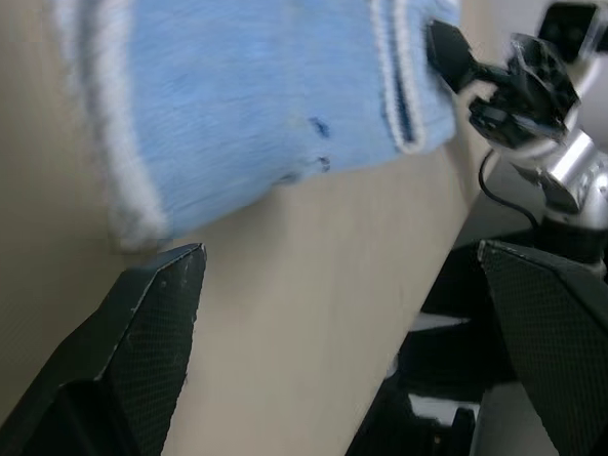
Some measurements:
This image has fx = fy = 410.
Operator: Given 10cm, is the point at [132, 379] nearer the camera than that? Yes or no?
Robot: yes
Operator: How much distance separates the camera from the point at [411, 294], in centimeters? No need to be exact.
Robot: 28cm
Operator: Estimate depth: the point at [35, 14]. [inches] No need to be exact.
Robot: 3in
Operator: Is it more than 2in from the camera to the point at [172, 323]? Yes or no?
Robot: yes
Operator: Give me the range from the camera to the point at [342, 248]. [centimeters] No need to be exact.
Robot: 20cm
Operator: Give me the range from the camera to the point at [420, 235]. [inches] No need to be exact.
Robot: 12in
